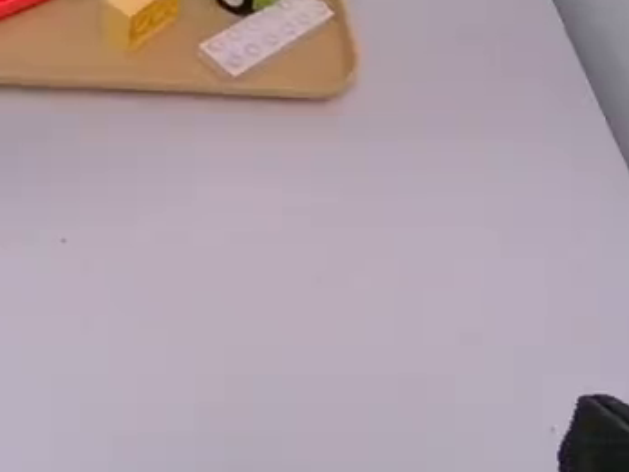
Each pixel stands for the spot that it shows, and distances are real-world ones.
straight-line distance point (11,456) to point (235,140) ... 20.5 centimeters
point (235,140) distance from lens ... 40.6 centimeters
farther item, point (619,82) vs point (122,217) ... point (619,82)
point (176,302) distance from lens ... 34.5 centimeters
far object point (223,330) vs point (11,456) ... point (223,330)
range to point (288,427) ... 33.0 centimeters
